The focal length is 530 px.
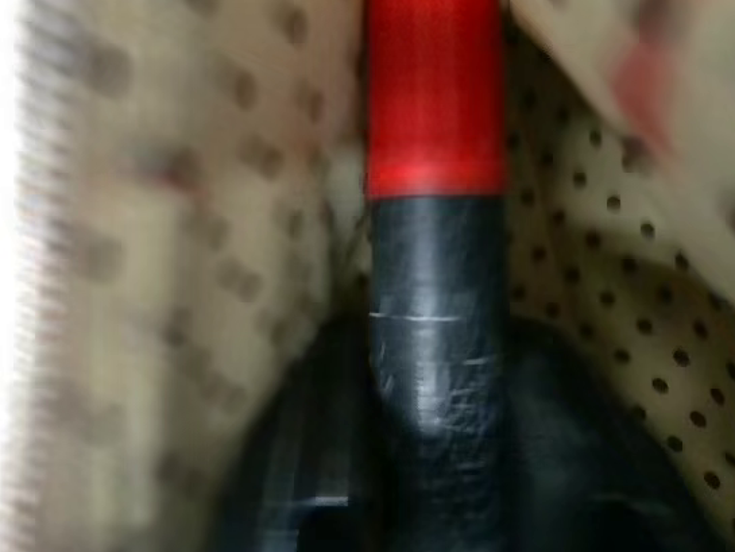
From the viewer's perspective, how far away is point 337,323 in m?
0.084

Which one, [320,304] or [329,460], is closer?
[329,460]

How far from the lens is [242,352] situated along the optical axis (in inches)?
2.89

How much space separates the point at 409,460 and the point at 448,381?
12 millimetres

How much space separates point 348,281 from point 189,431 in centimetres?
3.8

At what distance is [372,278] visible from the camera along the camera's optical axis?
76mm

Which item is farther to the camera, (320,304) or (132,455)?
(320,304)

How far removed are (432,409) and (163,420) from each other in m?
0.034

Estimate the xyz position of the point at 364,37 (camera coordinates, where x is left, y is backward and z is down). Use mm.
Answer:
(0, -80, -36)

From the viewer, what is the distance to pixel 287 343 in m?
0.078

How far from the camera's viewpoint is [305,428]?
6.6 centimetres

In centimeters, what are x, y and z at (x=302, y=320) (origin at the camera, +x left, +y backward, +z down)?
(1.0, -8.2, 0.7)

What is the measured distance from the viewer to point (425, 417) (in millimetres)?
70

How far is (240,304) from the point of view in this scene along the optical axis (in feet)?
0.239

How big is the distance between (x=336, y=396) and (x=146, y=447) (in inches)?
0.94

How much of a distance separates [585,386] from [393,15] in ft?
0.183

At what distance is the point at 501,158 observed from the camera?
0.075 metres

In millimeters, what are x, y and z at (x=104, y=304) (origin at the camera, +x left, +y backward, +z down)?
(29, -59, 3)

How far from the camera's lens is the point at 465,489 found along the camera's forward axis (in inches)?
2.73
